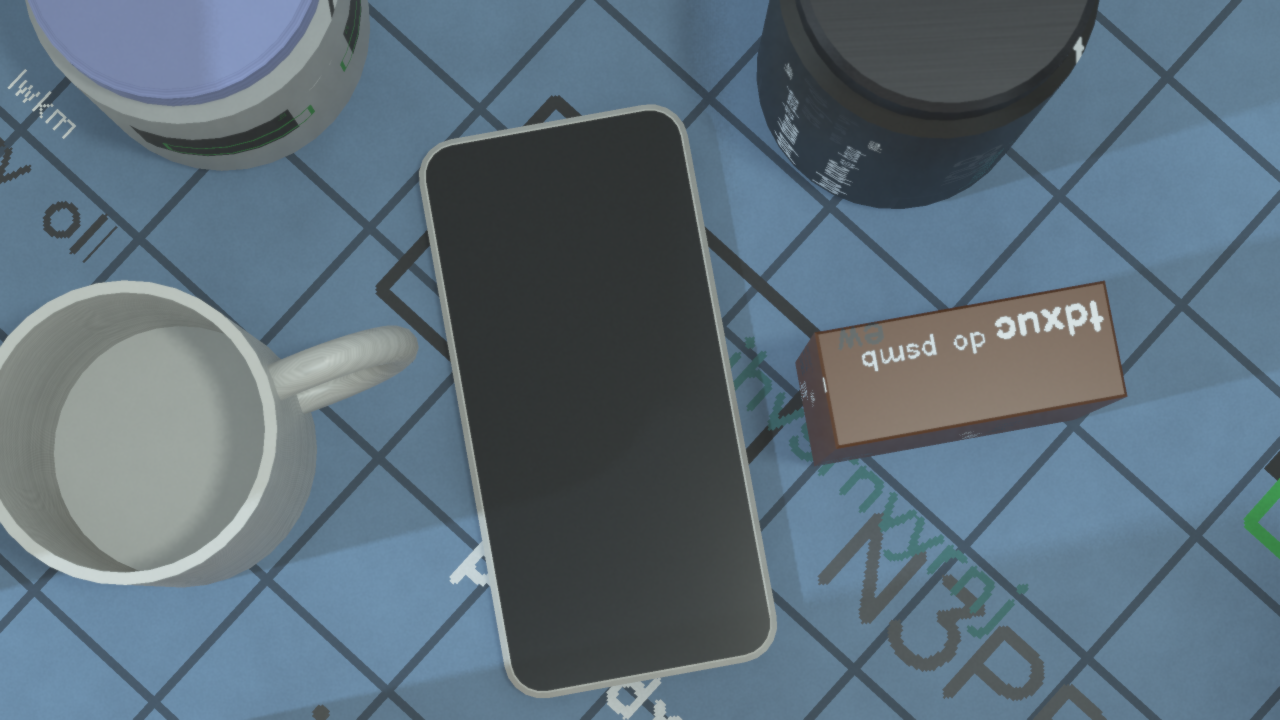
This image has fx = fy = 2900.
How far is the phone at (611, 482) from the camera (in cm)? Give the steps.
Real size ~ 15.8 cm
Edge pixels: (546, 122), (647, 679)
Size in pixels = sqrt((647 - 546)**2 + (679 - 122)**2) = 566 px
Distance from the camera = focal length * real size / size in pixels = 2900 * 15.8 / 566 = 81.0 cm
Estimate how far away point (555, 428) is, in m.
0.806
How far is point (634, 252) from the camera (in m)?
0.810
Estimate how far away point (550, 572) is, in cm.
80.2
